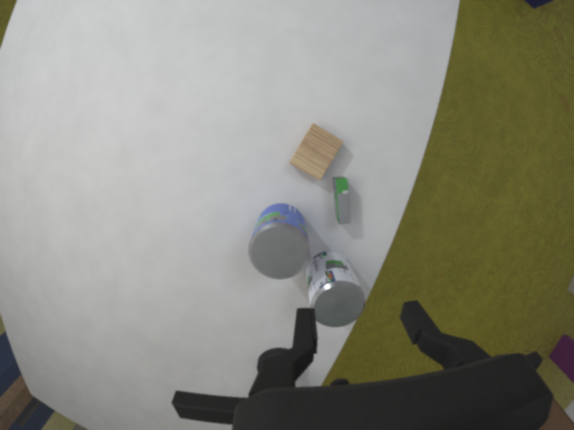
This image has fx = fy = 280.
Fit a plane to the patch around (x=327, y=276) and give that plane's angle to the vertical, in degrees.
0°

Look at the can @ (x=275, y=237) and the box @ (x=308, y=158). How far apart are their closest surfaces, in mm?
54 millimeters

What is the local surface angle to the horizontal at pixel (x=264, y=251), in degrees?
0°

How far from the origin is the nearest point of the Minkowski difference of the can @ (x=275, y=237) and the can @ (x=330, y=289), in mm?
35 millimeters

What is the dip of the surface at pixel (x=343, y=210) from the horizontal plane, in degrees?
1°

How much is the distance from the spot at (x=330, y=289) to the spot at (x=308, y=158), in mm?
180 millimeters

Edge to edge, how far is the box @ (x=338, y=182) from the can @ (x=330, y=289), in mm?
53 millimeters

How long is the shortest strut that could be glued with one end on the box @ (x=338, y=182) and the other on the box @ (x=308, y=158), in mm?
17 millimeters

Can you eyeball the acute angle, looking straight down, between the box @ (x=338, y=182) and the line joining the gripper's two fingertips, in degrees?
84°

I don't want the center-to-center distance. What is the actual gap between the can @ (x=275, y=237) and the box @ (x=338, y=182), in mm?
48 millimeters

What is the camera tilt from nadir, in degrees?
15°

